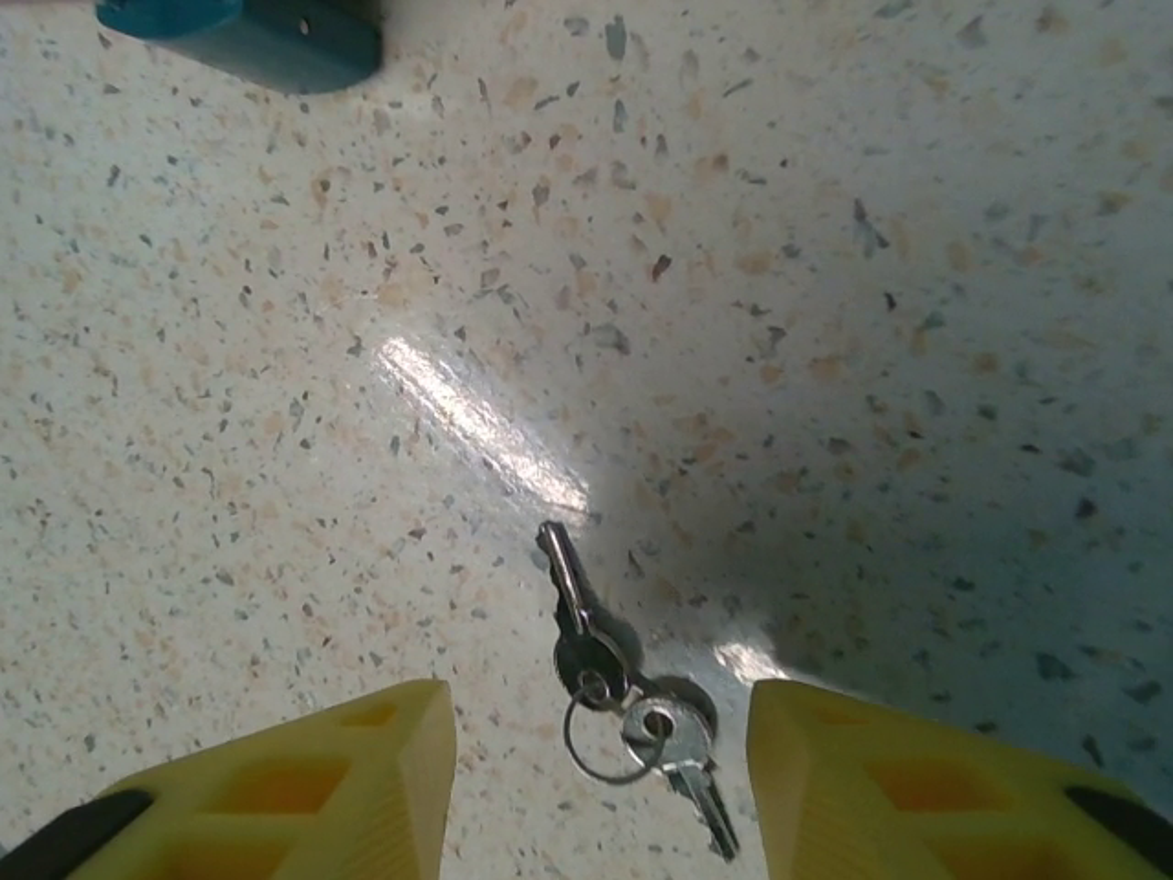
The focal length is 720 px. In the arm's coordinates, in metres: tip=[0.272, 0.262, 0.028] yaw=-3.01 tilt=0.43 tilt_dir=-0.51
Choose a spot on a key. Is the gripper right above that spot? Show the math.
Key: at (653, 719)
Going straight down, the gripper lands at: (641, 648)
Offset right in the image ≈ 0.002 m
Offset up in the image ≈ -0.012 m
Image right, in the arm's axes = (cos(yaw), sin(yaw)) = (cos(-3.01), sin(-3.01)) = (-0.991, -0.131)
Image up, in the arm's axes = (-sin(yaw), cos(yaw)) = (0.131, -0.991)
Move = offset right * image right + offset up * image up = 0.002 * (-0.991, -0.131) + (-0.012) * (0.131, -0.991) = (-0.004, 0.012) m
New position = tip + move = (0.272, 0.262) + (-0.004, 0.012) = (0.268, 0.274) m
Distance to move = sqrt((-0.004)^2 + 0.012^2) = 0.013 m
Lined up (within 0.02 m)? 0.013 < 0.02, so yes
